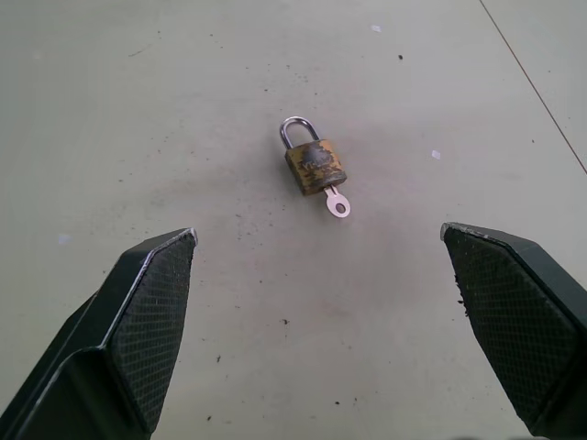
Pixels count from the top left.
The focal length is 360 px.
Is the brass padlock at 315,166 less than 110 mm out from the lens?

Nope.

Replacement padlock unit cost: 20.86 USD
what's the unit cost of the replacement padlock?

The replacement padlock costs 20.86 USD per unit.

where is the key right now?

The key is in the bottom of the padlock.

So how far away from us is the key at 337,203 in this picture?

175 mm.

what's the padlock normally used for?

It's used to secure things like gates, lockers or boxes so they can't be opened without the key.

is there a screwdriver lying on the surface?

No, there's no screwdriver in view.

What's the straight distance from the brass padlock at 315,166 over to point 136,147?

86 mm.

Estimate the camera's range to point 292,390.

137 mm.

